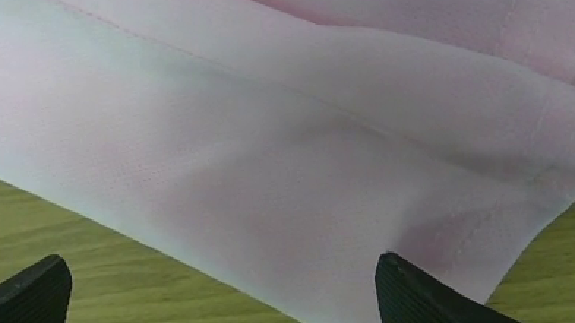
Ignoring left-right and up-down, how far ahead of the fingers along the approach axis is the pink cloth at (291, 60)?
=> 1.5in
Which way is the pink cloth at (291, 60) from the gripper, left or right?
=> right
